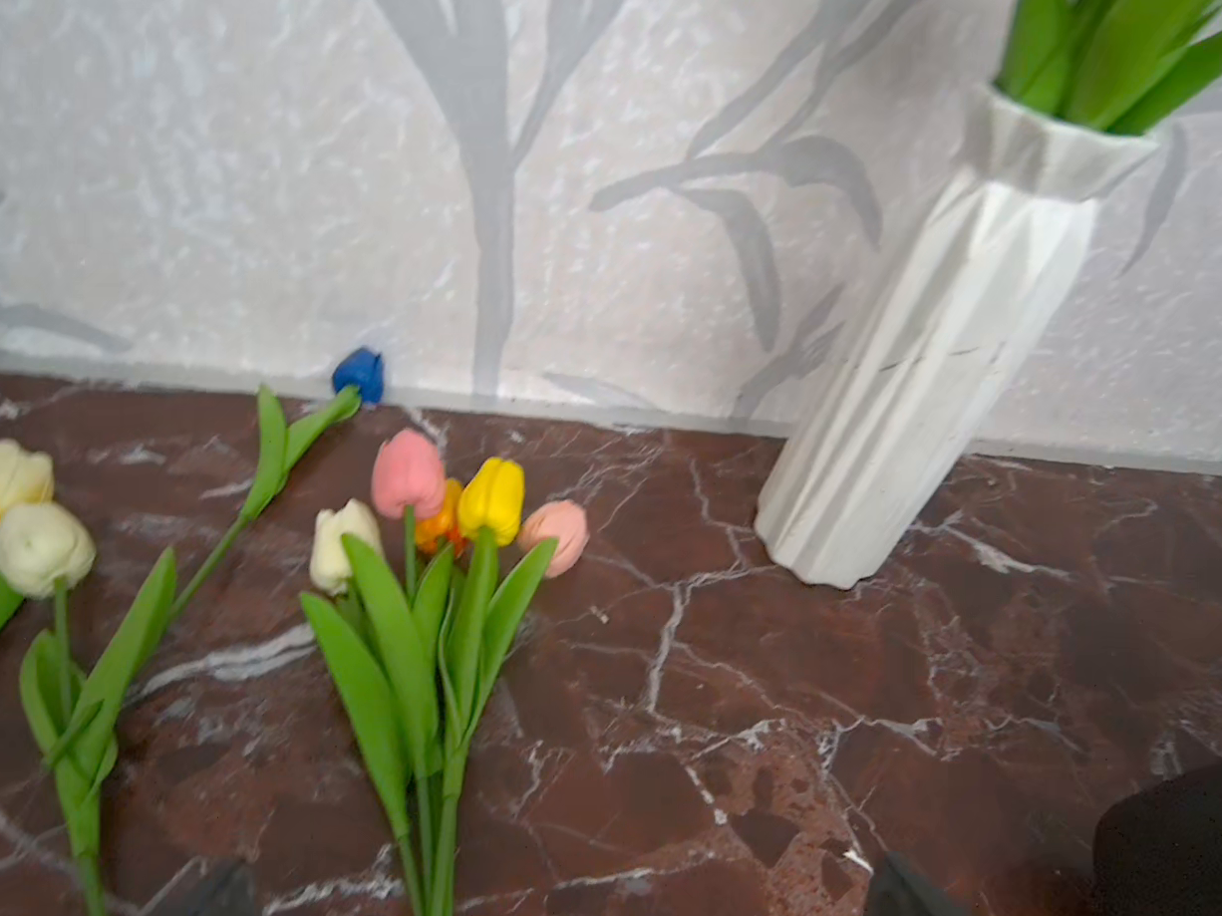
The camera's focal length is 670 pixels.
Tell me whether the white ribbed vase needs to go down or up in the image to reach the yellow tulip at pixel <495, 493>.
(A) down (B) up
A

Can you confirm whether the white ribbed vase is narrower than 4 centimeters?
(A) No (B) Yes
A

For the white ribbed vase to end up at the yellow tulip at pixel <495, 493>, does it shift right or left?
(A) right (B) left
B

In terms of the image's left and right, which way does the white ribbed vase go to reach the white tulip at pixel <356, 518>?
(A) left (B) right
A

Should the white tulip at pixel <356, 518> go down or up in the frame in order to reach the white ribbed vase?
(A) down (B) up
B

